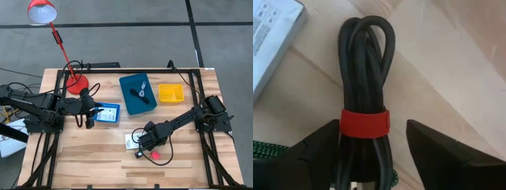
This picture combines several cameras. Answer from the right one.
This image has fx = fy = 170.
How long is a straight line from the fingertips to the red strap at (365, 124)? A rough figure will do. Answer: Around 2 cm, I'd say.
